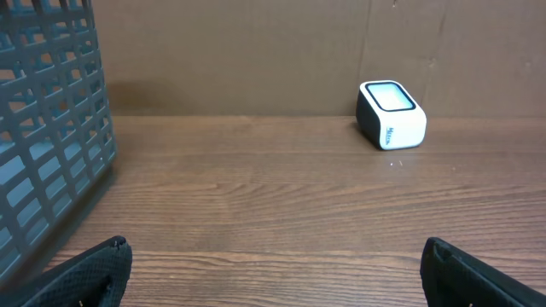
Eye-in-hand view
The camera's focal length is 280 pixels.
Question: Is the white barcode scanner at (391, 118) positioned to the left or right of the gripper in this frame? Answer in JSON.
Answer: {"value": "right"}

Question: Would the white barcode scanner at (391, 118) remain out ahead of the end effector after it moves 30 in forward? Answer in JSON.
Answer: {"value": false}

